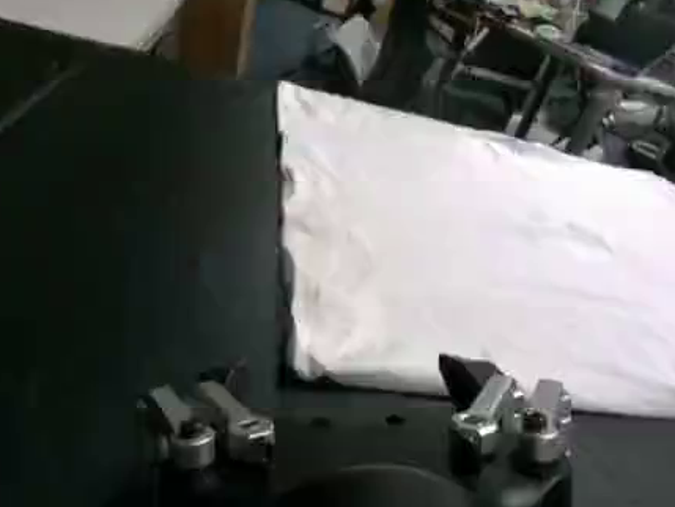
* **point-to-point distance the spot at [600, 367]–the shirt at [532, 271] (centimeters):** 11
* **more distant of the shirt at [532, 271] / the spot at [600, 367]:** shirt at [532, 271]
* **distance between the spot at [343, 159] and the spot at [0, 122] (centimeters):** 30
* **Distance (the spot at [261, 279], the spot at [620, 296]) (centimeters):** 32
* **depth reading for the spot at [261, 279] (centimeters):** 34
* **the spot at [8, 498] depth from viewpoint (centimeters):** 19
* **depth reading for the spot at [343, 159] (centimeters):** 53
